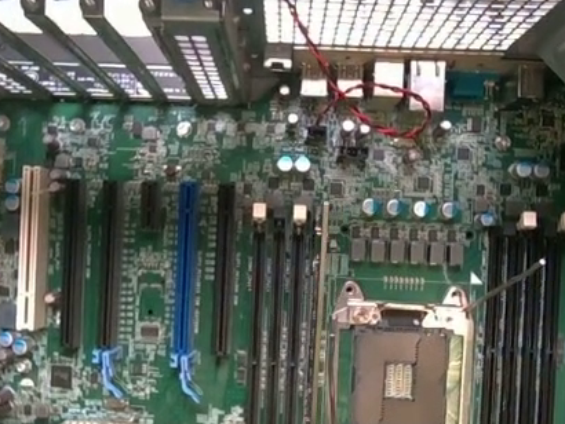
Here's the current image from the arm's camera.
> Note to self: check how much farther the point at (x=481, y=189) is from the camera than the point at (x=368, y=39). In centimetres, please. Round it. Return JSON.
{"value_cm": 4}
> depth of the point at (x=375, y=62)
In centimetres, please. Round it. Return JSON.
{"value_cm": 28}
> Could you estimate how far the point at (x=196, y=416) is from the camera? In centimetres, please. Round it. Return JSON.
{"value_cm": 29}
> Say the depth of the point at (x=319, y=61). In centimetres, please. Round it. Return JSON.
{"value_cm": 27}
